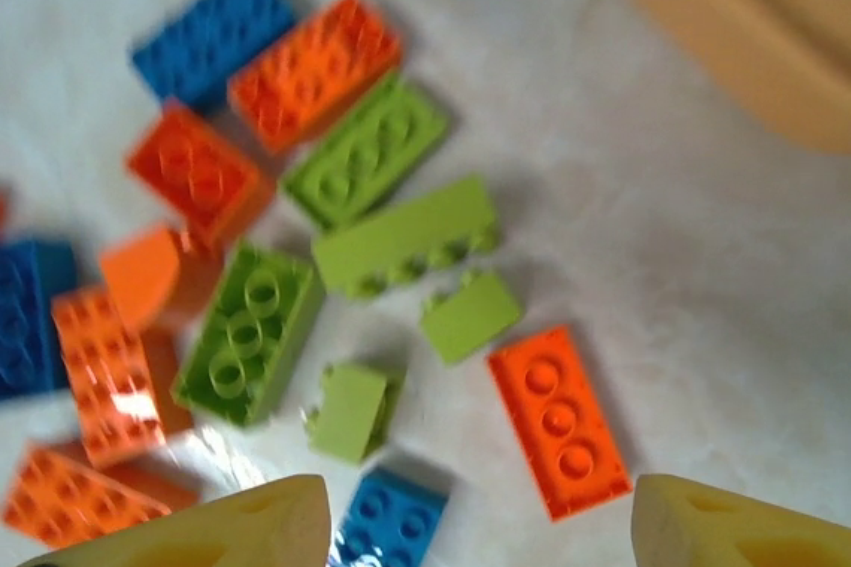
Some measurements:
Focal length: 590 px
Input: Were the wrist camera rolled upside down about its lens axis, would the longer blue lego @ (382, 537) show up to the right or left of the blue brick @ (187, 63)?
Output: Left.
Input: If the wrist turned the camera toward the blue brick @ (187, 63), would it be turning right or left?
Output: Left.
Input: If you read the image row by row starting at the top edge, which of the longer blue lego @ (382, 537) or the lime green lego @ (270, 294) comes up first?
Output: The lime green lego.
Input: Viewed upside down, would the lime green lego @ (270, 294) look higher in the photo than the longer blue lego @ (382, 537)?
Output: No.
